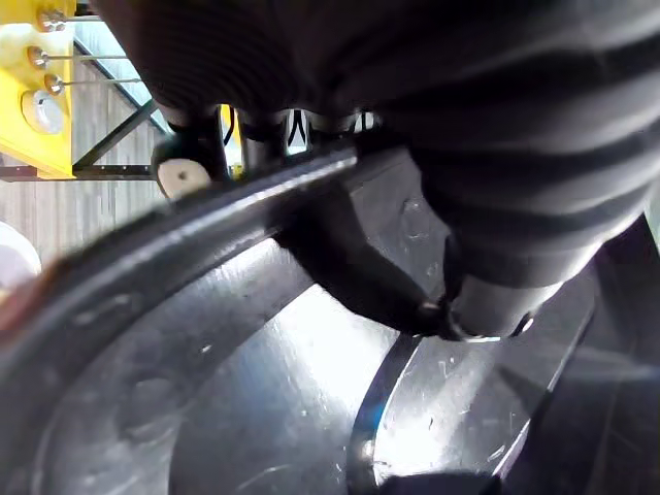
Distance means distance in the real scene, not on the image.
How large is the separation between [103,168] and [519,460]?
99.3 centimetres

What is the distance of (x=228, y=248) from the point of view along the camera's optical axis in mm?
71

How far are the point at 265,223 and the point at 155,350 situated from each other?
0.05 meters

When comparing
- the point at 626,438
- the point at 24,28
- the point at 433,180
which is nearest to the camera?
the point at 433,180

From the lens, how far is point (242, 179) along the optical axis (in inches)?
2.61

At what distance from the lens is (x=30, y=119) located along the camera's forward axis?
63.0 cm

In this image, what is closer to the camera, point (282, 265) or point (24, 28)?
point (282, 265)

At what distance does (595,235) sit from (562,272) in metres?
0.01

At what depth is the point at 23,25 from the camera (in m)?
0.60

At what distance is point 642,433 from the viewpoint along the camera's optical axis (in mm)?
176

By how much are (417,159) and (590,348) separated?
22.6 cm

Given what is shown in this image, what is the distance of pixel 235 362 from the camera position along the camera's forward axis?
0.10 meters

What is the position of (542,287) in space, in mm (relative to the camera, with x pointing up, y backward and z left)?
(-7, -79, -52)

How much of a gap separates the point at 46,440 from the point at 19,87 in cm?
85.7

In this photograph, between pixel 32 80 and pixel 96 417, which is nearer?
pixel 96 417

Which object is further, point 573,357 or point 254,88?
point 573,357

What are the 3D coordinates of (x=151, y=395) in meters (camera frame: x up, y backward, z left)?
(-0.038, -0.088, 0.052)

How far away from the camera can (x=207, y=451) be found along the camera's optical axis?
0.318 feet

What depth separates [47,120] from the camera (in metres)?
0.67

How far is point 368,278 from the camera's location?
0.342ft

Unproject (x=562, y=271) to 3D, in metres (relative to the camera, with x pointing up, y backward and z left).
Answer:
(-0.003, -0.071, -0.051)

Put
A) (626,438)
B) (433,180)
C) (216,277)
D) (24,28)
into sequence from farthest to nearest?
(24,28), (626,438), (216,277), (433,180)

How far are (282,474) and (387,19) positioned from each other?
5.01 inches
